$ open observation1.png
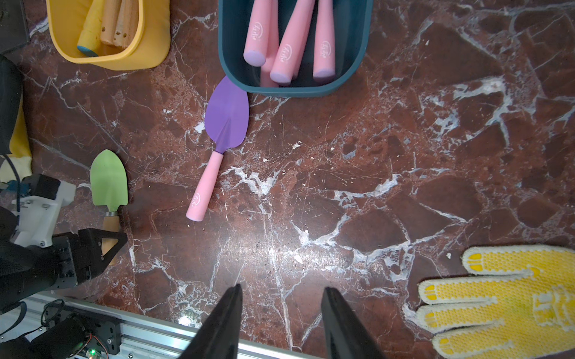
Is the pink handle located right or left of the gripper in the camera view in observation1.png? left
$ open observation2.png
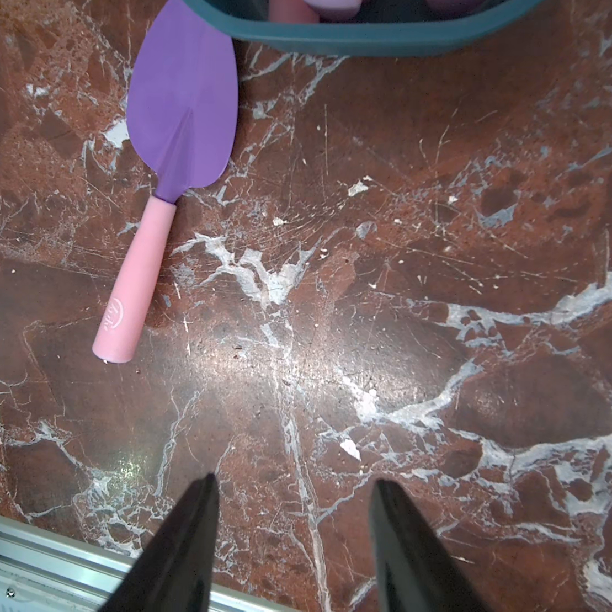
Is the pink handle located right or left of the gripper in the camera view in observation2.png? left
